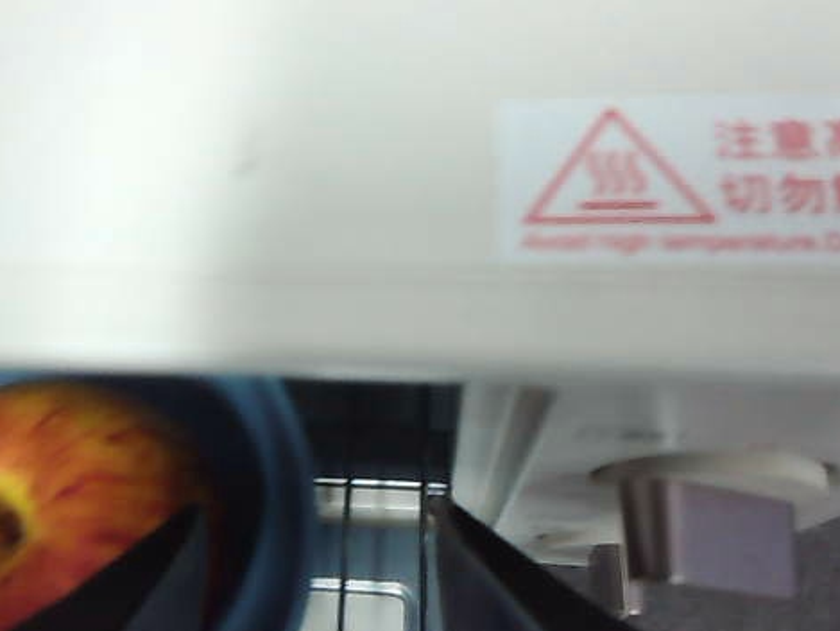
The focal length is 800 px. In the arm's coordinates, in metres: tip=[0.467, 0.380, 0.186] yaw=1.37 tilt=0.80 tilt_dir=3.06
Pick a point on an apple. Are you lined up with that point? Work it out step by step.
Apple: pixel (17, 495)
Where the gripper would land if lowered straight down: (372, 620)
Gap right in the image ≈ -0.062 m
Gap up in the image ≈ 0.010 m
Image right, in the arm's axes = (cos(yaw), sin(yaw)) = (cos(1.37), sin(1.37)) = (0.199, 0.980)
Image up, in the arm's axes = (-sin(yaw), cos(yaw)) = (-0.980, 0.199)
Move = gap right × image right + gap up × image up = -0.062 × (0.199, 0.980) + 0.010 × (-0.980, 0.199) = (-0.022, -0.059) m
Target = tip + move = (0.467, 0.380) + (-0.022, -0.059) = (0.445, 0.321) m
Length of the move = √((-0.022)² + (-0.059)²) = 0.063 m
Lined up (within 0.02 m)? 0.063 ≥ 0.02, so no
